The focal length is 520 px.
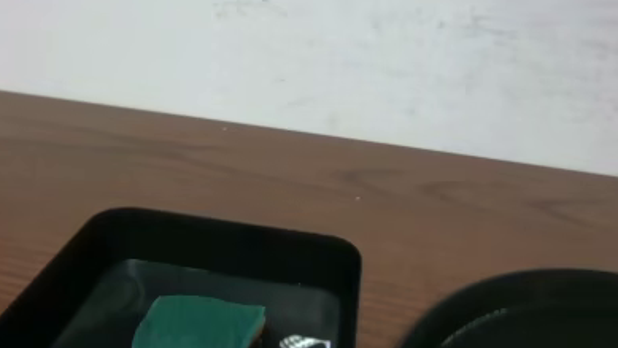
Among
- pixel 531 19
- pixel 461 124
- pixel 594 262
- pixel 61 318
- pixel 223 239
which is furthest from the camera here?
pixel 461 124

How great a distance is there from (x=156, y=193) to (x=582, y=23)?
44.8cm

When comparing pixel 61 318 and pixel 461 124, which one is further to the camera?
pixel 461 124

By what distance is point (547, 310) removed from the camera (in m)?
0.365

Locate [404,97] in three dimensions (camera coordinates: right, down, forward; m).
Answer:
(0.105, -0.083, 0.577)

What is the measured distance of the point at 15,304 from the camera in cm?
27.7

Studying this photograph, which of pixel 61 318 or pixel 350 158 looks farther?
pixel 350 158

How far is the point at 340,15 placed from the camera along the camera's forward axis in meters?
0.545

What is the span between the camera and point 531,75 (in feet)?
1.801

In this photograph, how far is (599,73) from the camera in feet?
1.772

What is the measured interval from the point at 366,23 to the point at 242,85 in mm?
154

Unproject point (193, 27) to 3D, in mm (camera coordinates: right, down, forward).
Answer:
(-126, -157, 574)

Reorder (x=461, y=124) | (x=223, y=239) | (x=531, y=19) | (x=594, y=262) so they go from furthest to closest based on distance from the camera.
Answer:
1. (x=461, y=124)
2. (x=531, y=19)
3. (x=594, y=262)
4. (x=223, y=239)

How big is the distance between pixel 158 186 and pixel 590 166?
474mm

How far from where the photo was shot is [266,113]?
23.96 inches

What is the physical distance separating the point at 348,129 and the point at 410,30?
0.420ft

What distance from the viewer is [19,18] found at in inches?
23.62

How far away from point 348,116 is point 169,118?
8.48 inches

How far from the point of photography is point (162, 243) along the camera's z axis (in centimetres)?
37.6

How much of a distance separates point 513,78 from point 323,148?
218 mm

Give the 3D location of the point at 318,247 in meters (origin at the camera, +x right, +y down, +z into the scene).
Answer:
(0.007, 0.052, 0.360)

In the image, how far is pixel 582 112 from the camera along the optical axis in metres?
0.560
